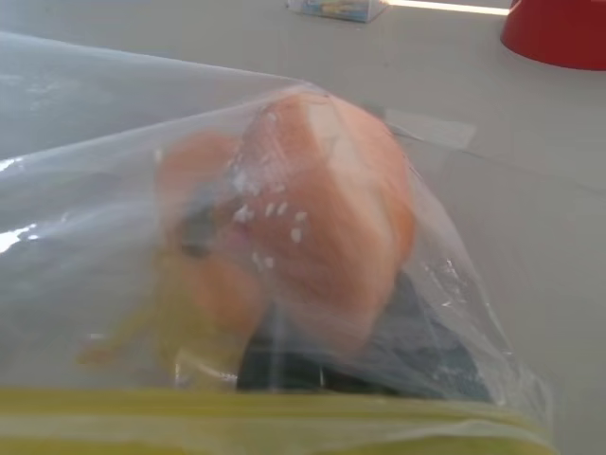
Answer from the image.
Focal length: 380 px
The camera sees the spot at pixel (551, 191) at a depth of 180 millimetres.
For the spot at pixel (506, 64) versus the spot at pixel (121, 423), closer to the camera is the spot at pixel (121, 423).
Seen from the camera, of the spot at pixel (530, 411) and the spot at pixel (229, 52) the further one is the spot at pixel (229, 52).
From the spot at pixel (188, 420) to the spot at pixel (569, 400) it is 116 millimetres.
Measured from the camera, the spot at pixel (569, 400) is 115 millimetres away.
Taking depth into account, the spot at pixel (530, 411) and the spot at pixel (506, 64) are 268 millimetres apart.
